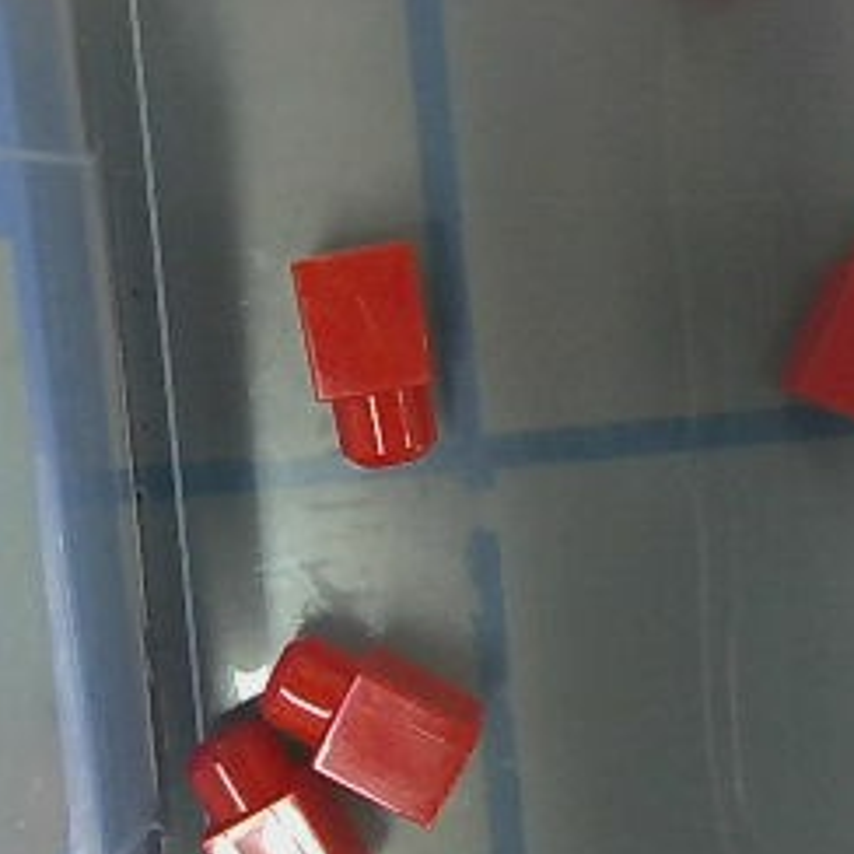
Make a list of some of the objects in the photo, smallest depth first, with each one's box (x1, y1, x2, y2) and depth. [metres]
red block: [290, 242, 438, 469]; 0.409 m
red block: [262, 637, 483, 826]; 0.425 m

